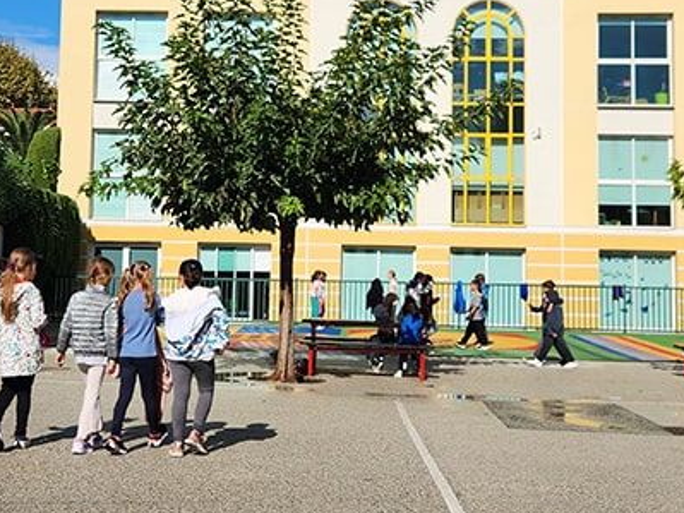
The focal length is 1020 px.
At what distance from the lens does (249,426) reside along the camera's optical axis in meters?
10.4

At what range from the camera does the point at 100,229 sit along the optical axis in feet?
106

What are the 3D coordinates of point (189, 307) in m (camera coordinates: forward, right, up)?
(8.72, -1.30, -0.44)

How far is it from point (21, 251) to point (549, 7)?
2726 cm

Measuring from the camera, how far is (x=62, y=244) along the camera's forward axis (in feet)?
98.4

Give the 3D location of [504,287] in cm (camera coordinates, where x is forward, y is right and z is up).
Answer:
(3135, 493, -92)

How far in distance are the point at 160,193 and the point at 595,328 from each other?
1975 cm

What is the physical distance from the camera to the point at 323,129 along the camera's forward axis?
13976 mm

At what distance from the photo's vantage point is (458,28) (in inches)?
598

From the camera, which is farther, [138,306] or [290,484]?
[138,306]

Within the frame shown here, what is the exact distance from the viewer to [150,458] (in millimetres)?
8331

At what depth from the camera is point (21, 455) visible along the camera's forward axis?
27.1 feet

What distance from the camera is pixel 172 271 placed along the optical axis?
32.1 meters

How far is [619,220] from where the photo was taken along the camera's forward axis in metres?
32.6

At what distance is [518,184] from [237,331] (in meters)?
11.2

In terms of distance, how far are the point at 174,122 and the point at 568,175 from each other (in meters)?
20.4

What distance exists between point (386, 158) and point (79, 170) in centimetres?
1989

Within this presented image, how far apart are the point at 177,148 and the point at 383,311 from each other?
5.74 meters

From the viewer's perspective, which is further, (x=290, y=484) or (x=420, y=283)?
(x=420, y=283)

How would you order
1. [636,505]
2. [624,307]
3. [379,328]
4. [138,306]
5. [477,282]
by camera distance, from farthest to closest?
[624,307], [477,282], [379,328], [138,306], [636,505]

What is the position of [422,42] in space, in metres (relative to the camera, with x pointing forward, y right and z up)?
(33.02, 2.62, 6.97)

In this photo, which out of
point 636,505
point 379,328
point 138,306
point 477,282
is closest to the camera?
point 636,505
